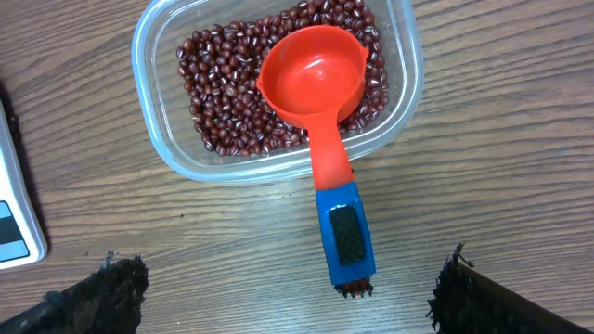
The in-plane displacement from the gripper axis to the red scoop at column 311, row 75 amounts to 1.0 centimetres right and 4.2 centimetres up.
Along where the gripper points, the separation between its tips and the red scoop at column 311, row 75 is 13.8 centimetres.
